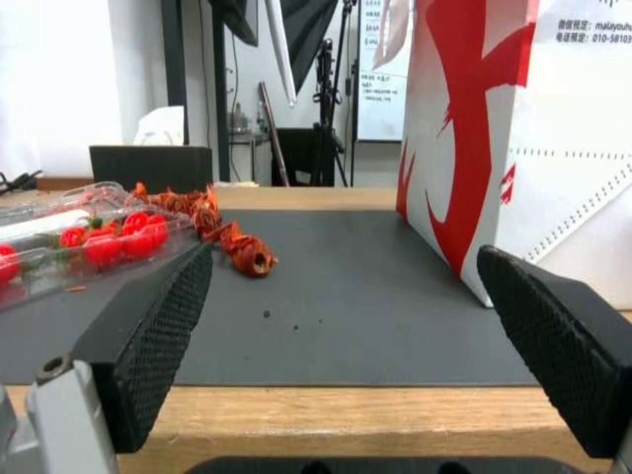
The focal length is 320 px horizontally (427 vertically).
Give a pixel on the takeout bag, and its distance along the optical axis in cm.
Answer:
[527,145], 23.5 cm

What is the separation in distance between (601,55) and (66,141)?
944 millimetres

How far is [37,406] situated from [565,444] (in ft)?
0.686

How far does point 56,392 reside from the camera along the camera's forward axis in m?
0.064

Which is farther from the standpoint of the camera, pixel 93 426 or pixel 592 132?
pixel 592 132

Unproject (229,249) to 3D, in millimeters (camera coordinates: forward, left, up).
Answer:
(329, 91, -8)

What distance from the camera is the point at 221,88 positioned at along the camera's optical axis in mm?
1341

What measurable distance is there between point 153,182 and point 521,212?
2.257 feet

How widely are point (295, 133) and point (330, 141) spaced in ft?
2.275

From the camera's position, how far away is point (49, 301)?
271mm

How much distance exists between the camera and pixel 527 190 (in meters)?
0.241

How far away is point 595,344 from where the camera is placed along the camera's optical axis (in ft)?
0.239

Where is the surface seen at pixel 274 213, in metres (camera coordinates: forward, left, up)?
(0.541, 0.073, 0.032)

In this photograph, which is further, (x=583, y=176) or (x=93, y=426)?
(x=583, y=176)

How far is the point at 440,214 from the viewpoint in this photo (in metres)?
0.340

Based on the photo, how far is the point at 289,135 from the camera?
2.764 m

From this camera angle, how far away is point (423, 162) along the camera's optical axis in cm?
38.4

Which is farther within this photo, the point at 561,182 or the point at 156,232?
the point at 156,232
